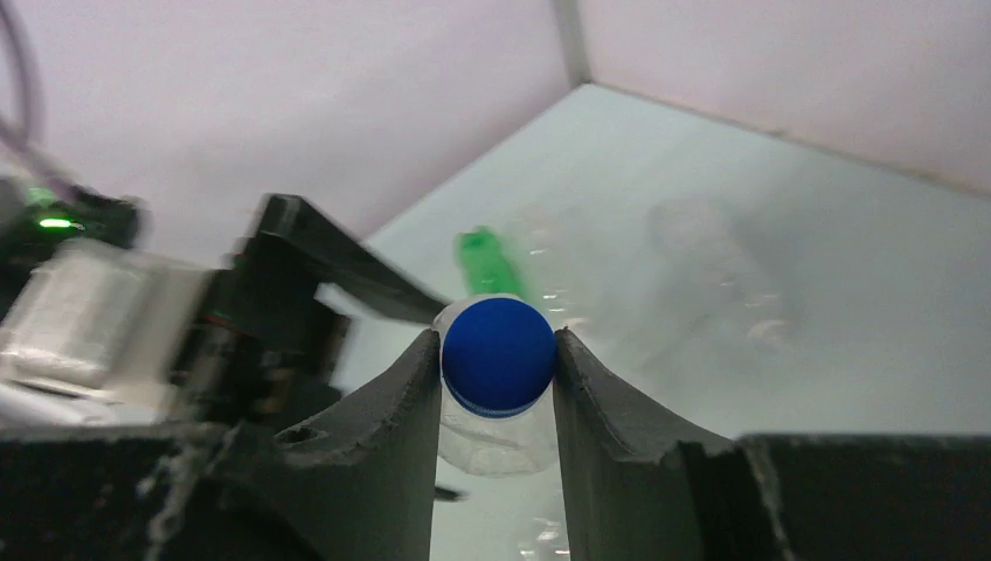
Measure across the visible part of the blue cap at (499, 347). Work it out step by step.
Physical span ≈ 3.1 cm
Edge pixels: (499, 297), (499, 417)
Span in the image = 417 − 297 = 120 px
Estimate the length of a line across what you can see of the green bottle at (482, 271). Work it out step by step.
Physical span ≈ 5.5 cm
Edge pixels: (465, 279), (508, 260)
Span in the image = √((508 − 465)² + (279 − 260)²) = 47 px
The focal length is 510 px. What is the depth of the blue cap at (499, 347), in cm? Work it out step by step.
Distance from the camera = focal length × physical span / span in the image = 510 × 3.1 / 120 = 13.2 cm
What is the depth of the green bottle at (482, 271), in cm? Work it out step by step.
Distance from the camera = focal length × physical span / span in the image = 510 × 5.5 / 47 = 59.7 cm
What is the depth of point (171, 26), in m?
0.564
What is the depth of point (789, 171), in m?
0.618
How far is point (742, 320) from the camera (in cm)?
48.5
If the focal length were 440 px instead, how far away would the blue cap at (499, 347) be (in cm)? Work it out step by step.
Distance from the camera = focal length × physical span / span in the image = 440 × 3.1 / 120 = 11.4 cm
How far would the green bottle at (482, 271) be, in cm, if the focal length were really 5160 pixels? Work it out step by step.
Distance from the camera = focal length × physical span / span in the image = 5160 × 5.5 / 47 = 603.8 cm
